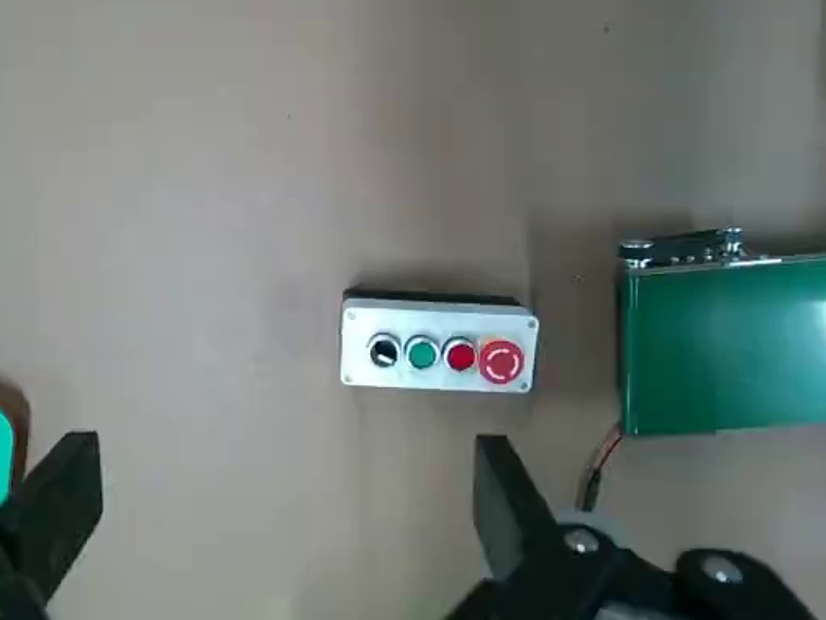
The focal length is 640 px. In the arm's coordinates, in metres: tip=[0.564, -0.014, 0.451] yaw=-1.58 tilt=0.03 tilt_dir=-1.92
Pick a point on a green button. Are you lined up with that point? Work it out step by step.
Green button: at (423, 353)
Spot straight below the gripper: (311, 226)
Gap right in the image ≈ 0.096 m
Gap up in the image ≈ -0.101 m
Image right, in the arm's axes = (cos(yaw), sin(yaw)) = (cos(-1.58), sin(-1.58)) = (-0.009, -1.000)
Image up, in the arm's axes = (-sin(yaw), cos(yaw)) = (1.000, -0.009)
Move = gap right * image right + gap up * image up = 0.096 * (-0.009, -1.000) + (-0.101) * (1.000, -0.009) = (-0.102, -0.095) m
Goal = tip + move = (0.564, -0.014) + (-0.102, -0.095) = (0.462, -0.109) m
Distance to move = sqrt((-0.102)^2 + (-0.095)^2) = 0.139 m
Lined up (within 0.02 m)? 0.139 >= 0.02, so no
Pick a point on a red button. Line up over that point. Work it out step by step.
Red button: at (503, 364)
Spot straight below the gripper: (311, 226)
Gap right in the image ≈ 0.163 m
Gap up in the image ≈ -0.109 m
Image right, in the arm's axes = (cos(yaw), sin(yaw)) = (cos(-1.58), sin(-1.58)) = (-0.009, -1.000)
Image up, in the arm's axes = (-sin(yaw), cos(yaw)) = (1.000, -0.009)
Move = gap right * image right + gap up * image up = 0.163 * (-0.009, -1.000) + (-0.109) * (1.000, -0.009) = (-0.110, -0.162) m
Goal = tip + move = (0.564, -0.014) + (-0.110, -0.162) = (0.454, -0.176) m
Distance to move = sqrt((-0.110)^2 + (-0.162)^2) = 0.196 m
Lined up before moving (within 0.02 m)? 0.196 >= 0.02, so no
